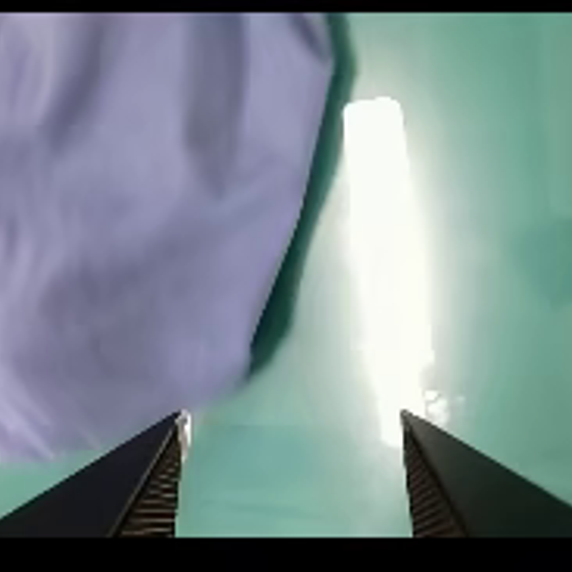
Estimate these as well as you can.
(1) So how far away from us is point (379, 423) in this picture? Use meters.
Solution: 0.313 m
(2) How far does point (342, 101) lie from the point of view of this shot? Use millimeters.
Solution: 293 mm
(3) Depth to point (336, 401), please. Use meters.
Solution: 0.320 m
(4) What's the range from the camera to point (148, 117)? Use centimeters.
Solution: 30.5 cm
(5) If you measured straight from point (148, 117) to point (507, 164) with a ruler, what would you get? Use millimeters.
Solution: 147 mm
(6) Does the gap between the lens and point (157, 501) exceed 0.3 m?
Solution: no
